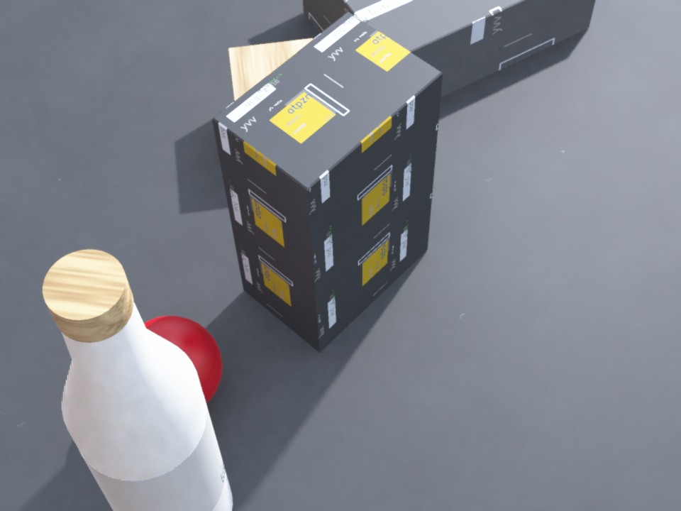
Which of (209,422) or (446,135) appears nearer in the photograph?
(209,422)

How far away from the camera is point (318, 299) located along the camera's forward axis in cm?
58.6

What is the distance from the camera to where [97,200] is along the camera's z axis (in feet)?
2.294

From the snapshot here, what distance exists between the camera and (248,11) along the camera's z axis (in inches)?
31.06

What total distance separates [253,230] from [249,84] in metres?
0.135

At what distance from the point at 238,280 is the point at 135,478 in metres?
0.211

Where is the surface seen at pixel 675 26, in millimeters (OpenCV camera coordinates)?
(239, -163, 772)

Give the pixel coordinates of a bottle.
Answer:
[131,395]

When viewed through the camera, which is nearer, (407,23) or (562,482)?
(562,482)

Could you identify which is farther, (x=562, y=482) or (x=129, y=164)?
(x=129, y=164)

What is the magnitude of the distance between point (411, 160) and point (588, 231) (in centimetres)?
16.3

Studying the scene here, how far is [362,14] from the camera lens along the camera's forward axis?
0.701 m

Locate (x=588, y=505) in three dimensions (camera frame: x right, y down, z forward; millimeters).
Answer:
(133, 135, 582)

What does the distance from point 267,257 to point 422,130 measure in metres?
0.110

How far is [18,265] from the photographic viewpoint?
26.51 inches

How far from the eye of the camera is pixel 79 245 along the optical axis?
680mm

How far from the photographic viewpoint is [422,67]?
1.768 ft

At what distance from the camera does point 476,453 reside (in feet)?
1.967
